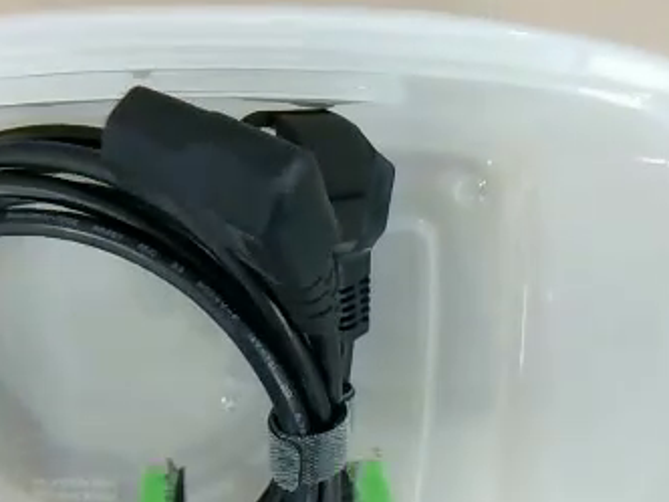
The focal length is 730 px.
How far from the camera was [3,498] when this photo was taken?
0.764 feet

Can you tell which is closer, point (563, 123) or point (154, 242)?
point (154, 242)

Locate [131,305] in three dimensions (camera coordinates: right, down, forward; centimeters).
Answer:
(-6.3, 1.6, 22.2)

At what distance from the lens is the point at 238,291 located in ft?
0.536

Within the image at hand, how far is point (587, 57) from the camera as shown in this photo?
11.3cm

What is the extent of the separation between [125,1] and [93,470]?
0.155 meters

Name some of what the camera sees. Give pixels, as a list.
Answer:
- tie strap (309, 456)

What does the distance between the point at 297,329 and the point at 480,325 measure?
89 millimetres

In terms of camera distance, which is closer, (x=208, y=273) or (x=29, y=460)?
(x=208, y=273)

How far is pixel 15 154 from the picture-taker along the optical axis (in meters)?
0.166

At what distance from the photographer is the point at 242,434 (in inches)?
9.23

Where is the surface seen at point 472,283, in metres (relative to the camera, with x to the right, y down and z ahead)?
(0.044, 0.010, 0.232)

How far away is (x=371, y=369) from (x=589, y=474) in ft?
0.327

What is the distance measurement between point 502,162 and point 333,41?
0.422 ft

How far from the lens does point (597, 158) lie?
0.754 feet

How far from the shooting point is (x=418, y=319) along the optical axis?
232mm

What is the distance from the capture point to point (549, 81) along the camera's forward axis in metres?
0.113

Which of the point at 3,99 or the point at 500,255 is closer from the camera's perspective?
the point at 3,99
